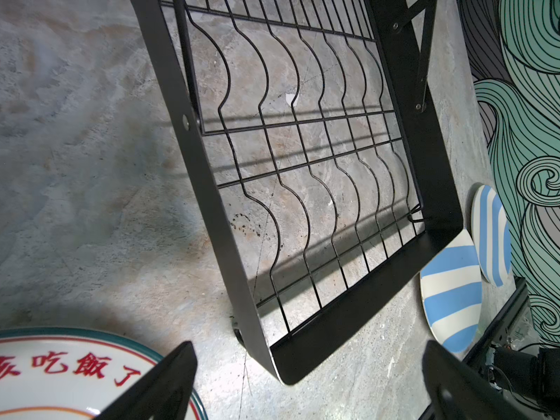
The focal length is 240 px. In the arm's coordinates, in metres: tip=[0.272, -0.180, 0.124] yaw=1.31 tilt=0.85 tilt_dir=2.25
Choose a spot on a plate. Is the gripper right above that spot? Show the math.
Plate: pixel (51, 373)
Going straight down, the gripper lands at: (229, 306)
Offset right in the image ≈ -0.095 m
Offset up in the image ≈ -0.021 m
Image right, in the arm's axes = (cos(yaw), sin(yaw)) = (cos(1.31), sin(1.31)) = (0.258, 0.966)
Image up, in the arm's axes = (-sin(yaw), cos(yaw)) = (-0.966, 0.258)
Move = offset right × image right + offset up × image up = -0.095 × (0.258, 0.966) + (-0.021) × (-0.966, 0.258) = (-0.004, -0.097) m
New position = tip + move = (0.272, -0.180) + (-0.004, -0.097) = (0.268, -0.277) m
Distance to move = √((-0.004)² + (-0.097)²) = 0.097 m
Lined up (within 0.02 m)? 0.097 ≥ 0.02, so no
